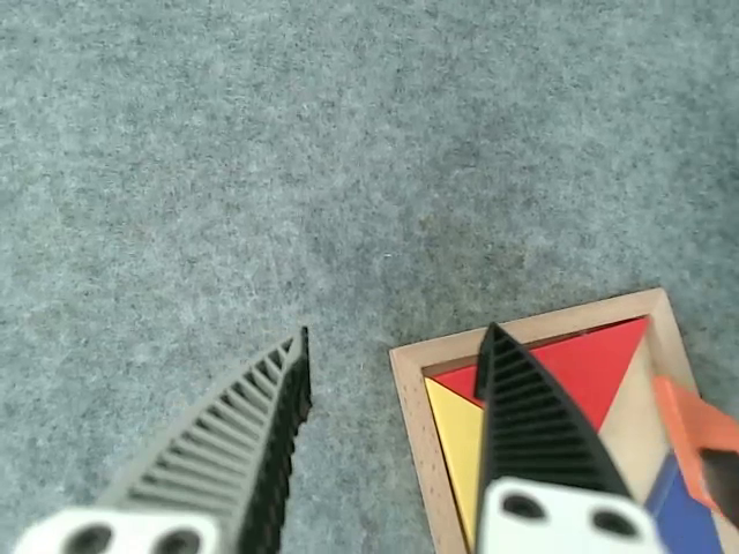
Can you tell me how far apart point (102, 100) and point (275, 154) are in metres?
0.062

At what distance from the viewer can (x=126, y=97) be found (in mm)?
183

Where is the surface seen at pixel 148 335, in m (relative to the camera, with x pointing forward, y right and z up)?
(0.187, -0.075, -0.022)

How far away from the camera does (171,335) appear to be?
0.187m

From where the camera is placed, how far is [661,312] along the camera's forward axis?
196 millimetres

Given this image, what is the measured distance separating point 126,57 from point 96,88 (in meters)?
0.015

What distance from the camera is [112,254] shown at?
184 mm

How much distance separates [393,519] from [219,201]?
5.11 inches

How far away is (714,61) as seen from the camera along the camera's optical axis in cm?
19.7

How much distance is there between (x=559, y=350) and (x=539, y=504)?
0.404ft

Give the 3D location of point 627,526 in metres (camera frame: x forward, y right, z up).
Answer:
(0.074, 0.038, -0.035)

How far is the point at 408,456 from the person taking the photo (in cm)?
19.3

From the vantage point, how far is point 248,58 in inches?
7.36

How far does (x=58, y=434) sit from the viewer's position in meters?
0.184

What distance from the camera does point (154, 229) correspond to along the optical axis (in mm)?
184

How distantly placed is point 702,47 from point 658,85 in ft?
0.078

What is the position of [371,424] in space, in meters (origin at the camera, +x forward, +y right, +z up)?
(0.191, 0.004, -0.055)

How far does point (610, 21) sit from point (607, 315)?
0.108 meters
